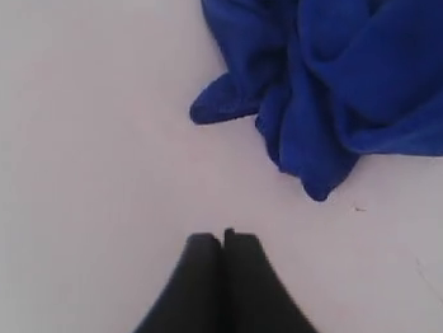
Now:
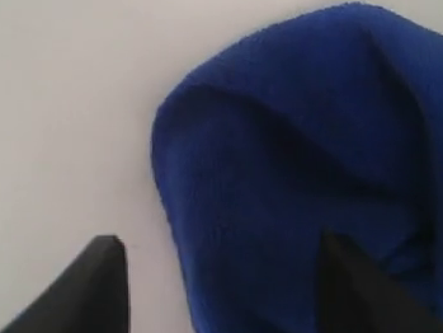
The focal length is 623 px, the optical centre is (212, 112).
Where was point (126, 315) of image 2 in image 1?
on the gripper
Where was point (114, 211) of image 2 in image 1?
out of view
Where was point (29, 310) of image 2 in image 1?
on the gripper
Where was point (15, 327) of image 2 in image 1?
on the gripper
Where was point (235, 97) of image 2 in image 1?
out of view
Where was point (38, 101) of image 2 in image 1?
out of view
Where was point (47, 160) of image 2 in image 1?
out of view
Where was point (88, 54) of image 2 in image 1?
out of view
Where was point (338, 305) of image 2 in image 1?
on the gripper
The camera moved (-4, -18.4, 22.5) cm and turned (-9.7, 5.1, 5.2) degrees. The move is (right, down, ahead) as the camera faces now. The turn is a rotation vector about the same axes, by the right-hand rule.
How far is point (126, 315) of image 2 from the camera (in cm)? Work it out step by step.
Match in image 1: it moves with the camera, so can't triangulate
Estimated depth ≈ 11.4 cm
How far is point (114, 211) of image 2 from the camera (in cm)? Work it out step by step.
Match in image 1: out of view, so can't triangulate
Estimated depth ≈ 16.0 cm
